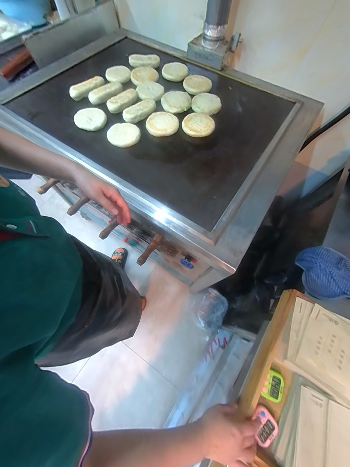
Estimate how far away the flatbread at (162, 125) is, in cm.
65.0
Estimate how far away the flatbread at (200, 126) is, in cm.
65.5
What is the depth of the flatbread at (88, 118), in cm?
64.8
